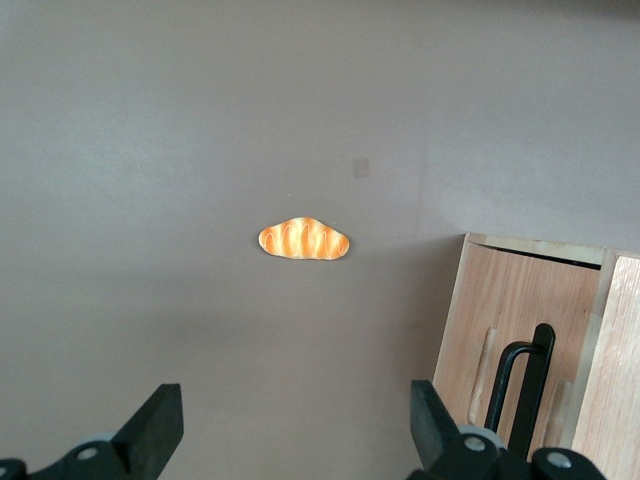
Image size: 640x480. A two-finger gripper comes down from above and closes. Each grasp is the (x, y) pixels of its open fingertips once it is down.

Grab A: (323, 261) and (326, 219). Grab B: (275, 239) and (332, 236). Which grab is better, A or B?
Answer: A

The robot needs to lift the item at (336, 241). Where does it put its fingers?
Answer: [[303, 263], [305, 211]]

